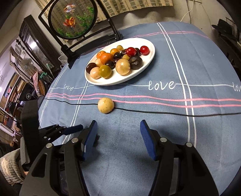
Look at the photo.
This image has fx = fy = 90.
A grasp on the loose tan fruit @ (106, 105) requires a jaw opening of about four centimetres.
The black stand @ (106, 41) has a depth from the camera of forty-two centimetres.
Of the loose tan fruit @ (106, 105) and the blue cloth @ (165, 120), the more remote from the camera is the loose tan fruit.
